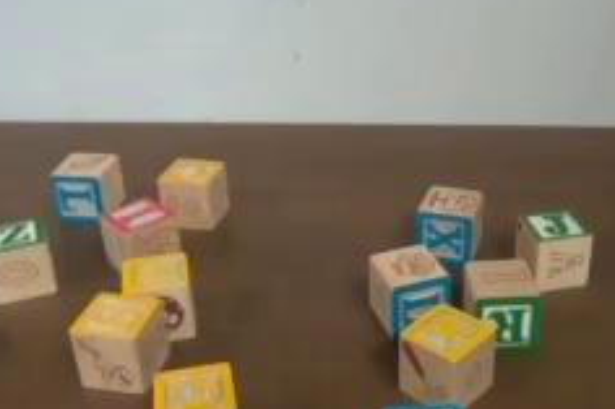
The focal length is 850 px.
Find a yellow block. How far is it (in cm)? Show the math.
Location: (194, 386)
Opposite edges: (154, 399), (231, 387)
Span in the image = sqrt((231 - 154)^2 + (399 - 387)^2) = 78 px
Physical span: about 3.0 cm
Depth = focal length * physical span / span in the image = 850 * 3.0 / 78 = 32.7 cm
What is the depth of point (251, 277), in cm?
45.9
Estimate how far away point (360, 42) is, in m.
0.61
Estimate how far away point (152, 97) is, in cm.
63.7
